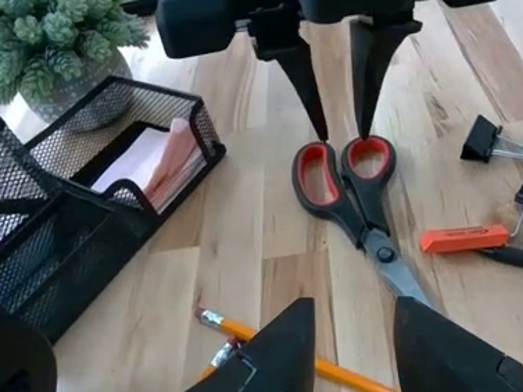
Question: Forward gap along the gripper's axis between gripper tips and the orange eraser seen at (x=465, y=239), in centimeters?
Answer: 15 cm

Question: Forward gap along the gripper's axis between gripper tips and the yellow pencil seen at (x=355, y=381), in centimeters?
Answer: 10 cm

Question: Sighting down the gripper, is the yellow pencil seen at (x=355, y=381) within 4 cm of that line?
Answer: no

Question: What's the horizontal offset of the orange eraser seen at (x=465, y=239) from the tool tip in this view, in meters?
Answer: right: 0.07 m

